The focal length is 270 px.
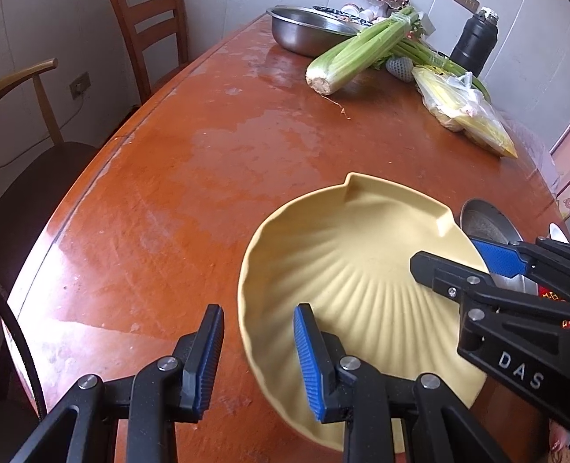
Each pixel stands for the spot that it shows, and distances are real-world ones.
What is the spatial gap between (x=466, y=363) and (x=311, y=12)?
58.4cm

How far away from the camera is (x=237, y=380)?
0.403ft

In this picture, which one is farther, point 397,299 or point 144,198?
point 144,198

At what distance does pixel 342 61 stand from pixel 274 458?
0.376 metres

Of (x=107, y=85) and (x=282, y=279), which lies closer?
(x=282, y=279)

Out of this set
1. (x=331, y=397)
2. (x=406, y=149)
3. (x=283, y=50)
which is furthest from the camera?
(x=283, y=50)

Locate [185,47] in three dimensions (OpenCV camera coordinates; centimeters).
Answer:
(-40.7, -80.7, 91.6)

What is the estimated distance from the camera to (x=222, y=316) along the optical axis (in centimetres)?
10.3

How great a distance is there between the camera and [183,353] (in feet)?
0.265

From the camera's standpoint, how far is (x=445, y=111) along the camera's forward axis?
33.4 cm

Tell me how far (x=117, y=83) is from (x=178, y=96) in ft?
3.497

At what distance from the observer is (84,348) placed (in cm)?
10.9

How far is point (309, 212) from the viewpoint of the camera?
13.8 cm

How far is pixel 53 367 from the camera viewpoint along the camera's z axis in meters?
0.096

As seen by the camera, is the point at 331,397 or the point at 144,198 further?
the point at 144,198

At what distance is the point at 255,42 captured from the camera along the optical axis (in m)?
0.394

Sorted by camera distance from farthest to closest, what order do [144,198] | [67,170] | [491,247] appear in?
[67,170], [144,198], [491,247]

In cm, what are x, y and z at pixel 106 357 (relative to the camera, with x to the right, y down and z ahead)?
(-9.5, 6.8, 11.1)

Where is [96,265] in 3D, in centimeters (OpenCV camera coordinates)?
(-11.6, 2.0, 13.7)

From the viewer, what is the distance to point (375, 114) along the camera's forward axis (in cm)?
31.3

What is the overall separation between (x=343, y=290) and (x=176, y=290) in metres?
0.092

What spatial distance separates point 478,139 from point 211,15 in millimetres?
1079

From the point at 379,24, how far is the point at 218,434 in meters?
0.531
